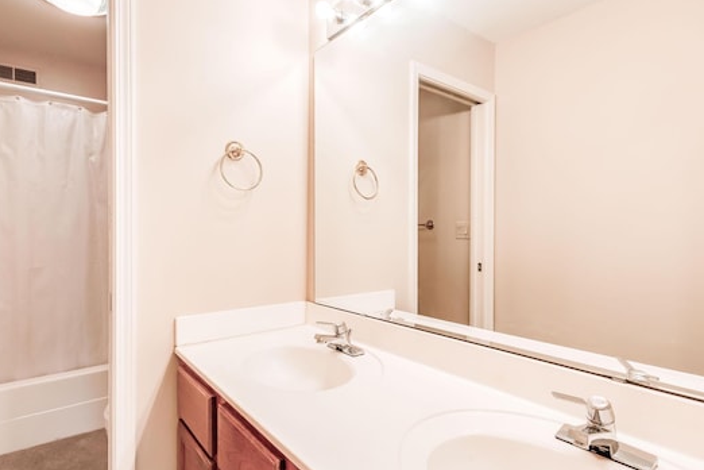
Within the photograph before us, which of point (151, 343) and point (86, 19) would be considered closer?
point (151, 343)

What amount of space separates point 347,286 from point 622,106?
98 centimetres

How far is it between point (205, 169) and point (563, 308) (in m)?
1.16

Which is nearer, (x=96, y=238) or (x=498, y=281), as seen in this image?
(x=498, y=281)

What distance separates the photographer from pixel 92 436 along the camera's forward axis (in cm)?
191

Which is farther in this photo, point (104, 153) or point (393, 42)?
point (104, 153)

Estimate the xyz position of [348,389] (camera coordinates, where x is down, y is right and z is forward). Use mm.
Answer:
(386, -11, 871)

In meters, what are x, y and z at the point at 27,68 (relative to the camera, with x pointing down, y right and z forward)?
(-1.20, -2.34, 2.47)

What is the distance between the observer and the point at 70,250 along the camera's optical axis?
6.70 feet

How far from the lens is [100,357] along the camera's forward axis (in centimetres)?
213

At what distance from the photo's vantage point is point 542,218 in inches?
34.2

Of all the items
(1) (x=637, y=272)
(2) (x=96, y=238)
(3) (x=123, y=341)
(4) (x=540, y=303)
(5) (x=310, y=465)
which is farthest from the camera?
(2) (x=96, y=238)

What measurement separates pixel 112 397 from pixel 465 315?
1.12 m

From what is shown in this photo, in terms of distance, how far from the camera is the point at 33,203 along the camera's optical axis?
1936 millimetres

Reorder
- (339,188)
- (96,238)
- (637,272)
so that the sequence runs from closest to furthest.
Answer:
(637,272) → (339,188) → (96,238)

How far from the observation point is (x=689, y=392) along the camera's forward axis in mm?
630

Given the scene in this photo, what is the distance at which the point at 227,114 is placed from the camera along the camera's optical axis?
4.25ft

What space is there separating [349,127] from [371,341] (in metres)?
0.82

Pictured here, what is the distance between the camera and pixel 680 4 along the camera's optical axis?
670mm

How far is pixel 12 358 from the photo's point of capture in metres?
1.85

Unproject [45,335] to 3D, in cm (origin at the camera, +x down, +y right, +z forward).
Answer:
(58, -178, 195)

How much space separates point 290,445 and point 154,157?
981 millimetres

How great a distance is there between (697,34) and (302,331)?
133 centimetres
